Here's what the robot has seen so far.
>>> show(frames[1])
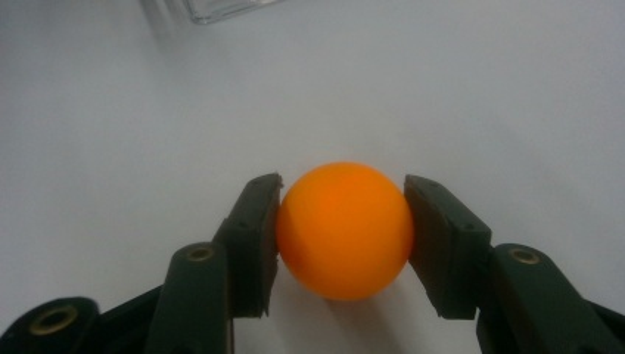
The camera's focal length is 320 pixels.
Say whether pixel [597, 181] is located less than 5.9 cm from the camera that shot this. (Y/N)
N
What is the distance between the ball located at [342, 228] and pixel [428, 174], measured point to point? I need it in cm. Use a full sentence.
A string stretched from the ball located at [342, 228] to pixel [428, 174] would measure 8.7 cm.
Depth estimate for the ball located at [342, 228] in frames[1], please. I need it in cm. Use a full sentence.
The ball located at [342, 228] in frames[1] lies at roughly 7.5 cm from the camera.
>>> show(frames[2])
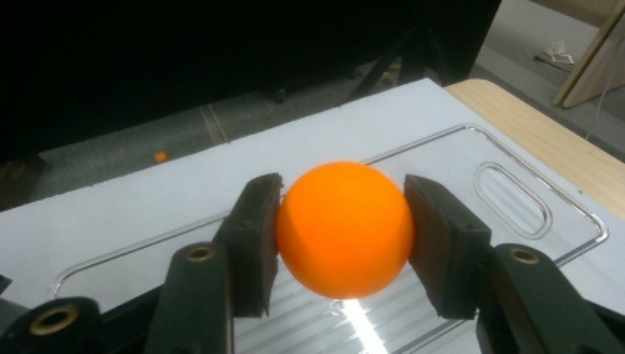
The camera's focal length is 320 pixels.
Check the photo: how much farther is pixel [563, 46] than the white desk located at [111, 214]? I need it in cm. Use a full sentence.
The range offset of pixel [563, 46] beyond the white desk located at [111, 214] is 156.6 cm.
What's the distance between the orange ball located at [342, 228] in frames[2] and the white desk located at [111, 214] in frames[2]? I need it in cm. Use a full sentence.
As the crow flies, the orange ball located at [342, 228] in frames[2] to the white desk located at [111, 214] in frames[2] is 25.9 cm.
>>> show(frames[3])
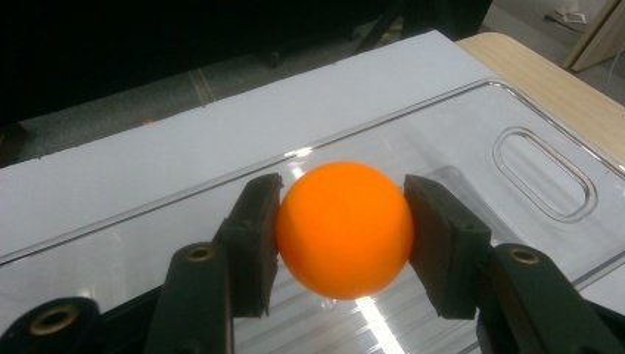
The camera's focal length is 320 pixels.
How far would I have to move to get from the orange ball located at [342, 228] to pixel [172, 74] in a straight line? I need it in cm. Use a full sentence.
The vector from the orange ball located at [342, 228] to pixel [172, 74] has a length of 130.2 cm.
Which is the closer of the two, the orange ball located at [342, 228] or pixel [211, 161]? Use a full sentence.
In this photo, of the orange ball located at [342, 228] and pixel [211, 161], the one closer to the camera is the orange ball located at [342, 228].
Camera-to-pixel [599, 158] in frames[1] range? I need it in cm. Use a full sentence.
The z-distance from the camera to pixel [599, 158] in frames[1] is 15.0 cm.
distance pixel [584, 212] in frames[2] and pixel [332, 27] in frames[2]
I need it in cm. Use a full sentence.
The distance separating pixel [584, 212] in frames[2] and pixel [332, 27] in frames[2] is roughly 123.9 cm.
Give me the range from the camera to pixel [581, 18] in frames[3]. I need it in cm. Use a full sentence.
Pixel [581, 18] in frames[3] has a depth from the camera of 162.3 cm.
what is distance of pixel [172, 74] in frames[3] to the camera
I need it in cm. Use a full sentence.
The camera sees pixel [172, 74] in frames[3] at a depth of 119.3 cm.
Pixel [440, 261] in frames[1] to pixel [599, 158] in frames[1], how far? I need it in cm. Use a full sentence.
Going straight from pixel [440, 261] in frames[1] to pixel [599, 158] in frames[1] covers 13.3 cm.
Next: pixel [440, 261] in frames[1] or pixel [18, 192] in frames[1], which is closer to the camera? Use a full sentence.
Of pixel [440, 261] in frames[1] and pixel [18, 192] in frames[1], the shallower in depth is pixel [440, 261] in frames[1].
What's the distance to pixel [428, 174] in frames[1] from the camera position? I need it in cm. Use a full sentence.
The estimated depth of pixel [428, 174] in frames[1] from the camera is 14.7 cm.
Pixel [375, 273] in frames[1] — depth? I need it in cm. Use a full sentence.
The camera is separated from pixel [375, 273] in frames[1] by 7.7 cm.
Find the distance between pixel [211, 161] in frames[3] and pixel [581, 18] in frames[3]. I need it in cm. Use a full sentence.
The segment joining pixel [211, 161] in frames[3] and pixel [581, 18] in frames[3] has a length of 215.6 cm.
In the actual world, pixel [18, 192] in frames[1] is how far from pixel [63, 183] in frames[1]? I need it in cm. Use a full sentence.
The actual distance between pixel [18, 192] in frames[1] and pixel [63, 183] in frames[1] is close to 2.0 cm.
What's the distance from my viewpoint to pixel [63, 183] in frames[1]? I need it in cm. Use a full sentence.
The depth of pixel [63, 183] in frames[1] is 14.8 cm.
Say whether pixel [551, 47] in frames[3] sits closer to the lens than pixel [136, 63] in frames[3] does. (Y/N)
N
